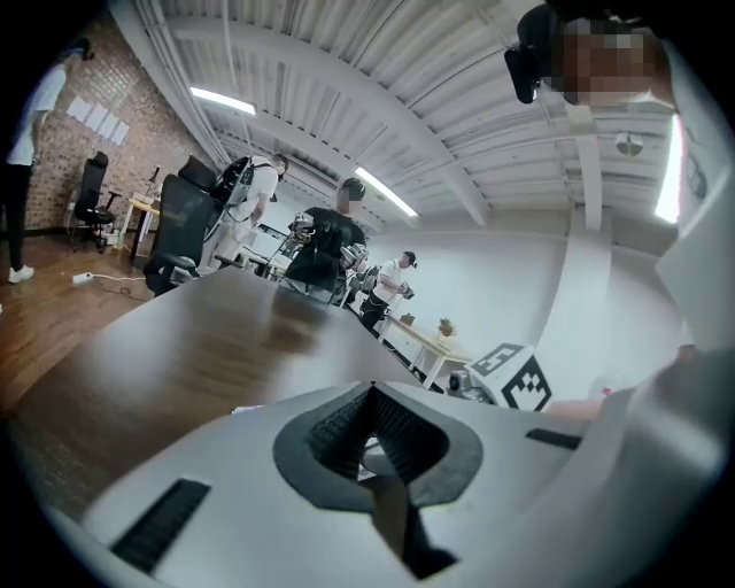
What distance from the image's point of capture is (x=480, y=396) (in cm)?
13.7

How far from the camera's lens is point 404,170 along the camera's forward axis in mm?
2384

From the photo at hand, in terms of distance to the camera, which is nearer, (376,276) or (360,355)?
(360,355)

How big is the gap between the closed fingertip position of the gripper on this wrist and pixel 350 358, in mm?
428

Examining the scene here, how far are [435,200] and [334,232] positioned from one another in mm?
2653

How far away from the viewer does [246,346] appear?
0.313 m

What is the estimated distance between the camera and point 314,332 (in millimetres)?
564

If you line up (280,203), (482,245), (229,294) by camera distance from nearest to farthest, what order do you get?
(229,294), (482,245), (280,203)

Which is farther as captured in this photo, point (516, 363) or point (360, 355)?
point (360, 355)

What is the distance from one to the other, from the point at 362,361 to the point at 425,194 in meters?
3.222

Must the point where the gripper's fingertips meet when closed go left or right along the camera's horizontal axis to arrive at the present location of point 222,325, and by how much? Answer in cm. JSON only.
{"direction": "left", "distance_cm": 34.3}

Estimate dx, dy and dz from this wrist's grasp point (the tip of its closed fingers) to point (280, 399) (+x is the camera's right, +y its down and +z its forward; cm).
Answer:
(-15.2, 11.8, 12.9)

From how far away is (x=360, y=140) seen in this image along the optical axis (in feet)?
6.957

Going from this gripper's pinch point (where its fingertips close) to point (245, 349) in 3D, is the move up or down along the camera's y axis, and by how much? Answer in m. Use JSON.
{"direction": "down", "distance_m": 0.061}

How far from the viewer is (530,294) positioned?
1.648m

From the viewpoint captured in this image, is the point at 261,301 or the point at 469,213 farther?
the point at 469,213

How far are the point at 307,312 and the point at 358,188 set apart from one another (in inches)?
33.40

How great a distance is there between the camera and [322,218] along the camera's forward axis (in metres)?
1.048

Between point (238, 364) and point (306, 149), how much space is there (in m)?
3.421

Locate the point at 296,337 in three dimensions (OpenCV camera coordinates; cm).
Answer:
(-21.0, 12.5, 47.6)

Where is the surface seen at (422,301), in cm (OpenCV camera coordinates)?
(94.5, 13.0, 300.7)

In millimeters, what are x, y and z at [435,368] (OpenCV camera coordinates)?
(609, 676, 1452)

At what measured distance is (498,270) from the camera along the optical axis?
2.039 meters

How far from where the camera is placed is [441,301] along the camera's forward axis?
8.823 ft

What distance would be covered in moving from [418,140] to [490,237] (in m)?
1.695

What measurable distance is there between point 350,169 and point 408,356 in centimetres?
349.9

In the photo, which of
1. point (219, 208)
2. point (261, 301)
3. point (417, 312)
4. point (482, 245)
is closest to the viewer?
point (261, 301)
